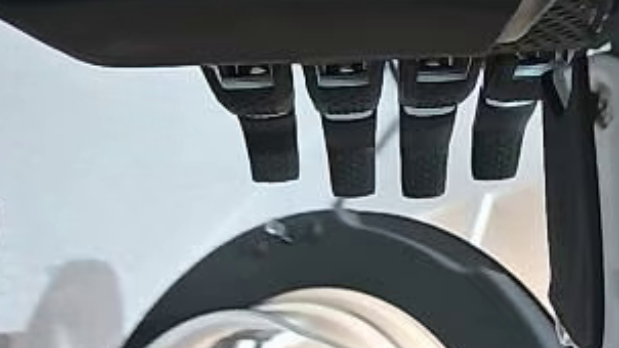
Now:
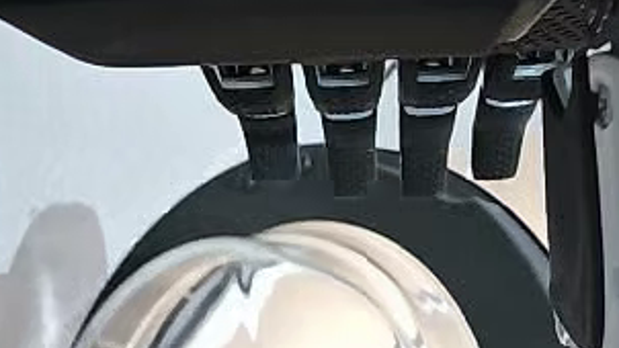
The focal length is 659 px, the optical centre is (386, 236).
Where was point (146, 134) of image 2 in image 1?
[162, 190]
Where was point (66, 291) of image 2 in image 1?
out of view
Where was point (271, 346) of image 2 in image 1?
out of view
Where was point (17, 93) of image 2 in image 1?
[38, 154]
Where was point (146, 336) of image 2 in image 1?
out of view
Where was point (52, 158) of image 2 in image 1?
[70, 217]
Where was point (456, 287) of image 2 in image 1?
out of view
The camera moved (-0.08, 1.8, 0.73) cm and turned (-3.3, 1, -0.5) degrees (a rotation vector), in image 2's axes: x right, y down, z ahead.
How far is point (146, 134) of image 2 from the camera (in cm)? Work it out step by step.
Same point in image 1: (162, 190)
Lens distortion: small
With the camera's turn undone = (162, 190) rotated by (3.3, -1, 0.5) degrees = (148, 149)
Parallax in y = 149 - 134 = 15 px
Pixels from centre = 149 - 236 = -87 px
Depth = (focal length · move down - pixels from centre · move ahead) / parallax = (659 · 1.8 - (-87) · 0.73) / 15 = (1186.2 - (-63.51)) / 15 = 1249.71 / 15 = 83.3 cm
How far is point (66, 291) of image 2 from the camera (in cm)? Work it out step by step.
Same point in image 1: out of view, so can't triangulate
Estimated depth ≈ 70.8 cm
